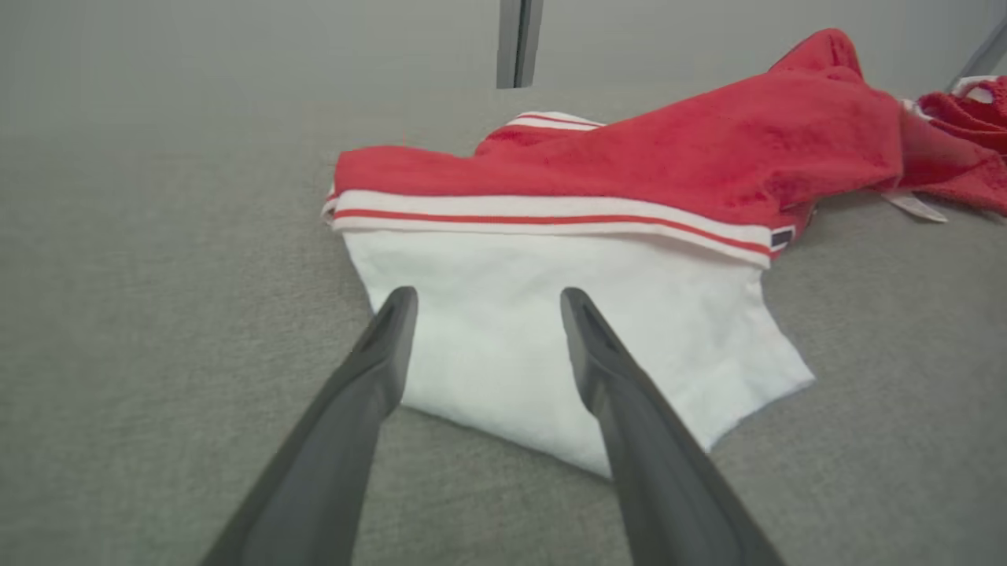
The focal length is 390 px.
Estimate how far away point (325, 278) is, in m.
0.161
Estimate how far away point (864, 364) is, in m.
0.149
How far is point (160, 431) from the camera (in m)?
0.117
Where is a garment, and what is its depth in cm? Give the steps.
Position in the image: (645, 209)
Edge pixels: (645, 114), (726, 430)
Size in the image = √((726 - 645)² + (430 - 114)²) = 326 px
True size ≈ 13.7 cm
Depth = focal length · true size / size in the image = 390 · 13.7 / 326 = 16.4 cm
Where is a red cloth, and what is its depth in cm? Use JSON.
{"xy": [795, 136], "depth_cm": 16.9}
